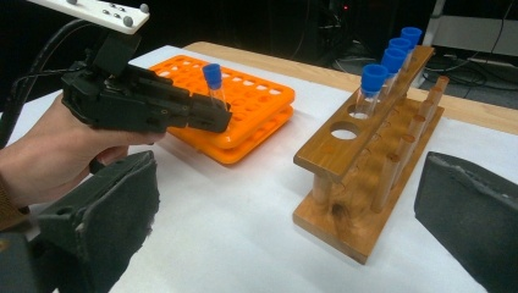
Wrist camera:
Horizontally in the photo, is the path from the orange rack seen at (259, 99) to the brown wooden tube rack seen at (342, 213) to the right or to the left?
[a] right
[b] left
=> a
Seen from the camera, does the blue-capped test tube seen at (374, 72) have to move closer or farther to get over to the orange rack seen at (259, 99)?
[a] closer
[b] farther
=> b
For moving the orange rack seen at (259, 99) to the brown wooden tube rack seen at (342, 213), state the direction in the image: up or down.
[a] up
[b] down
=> b
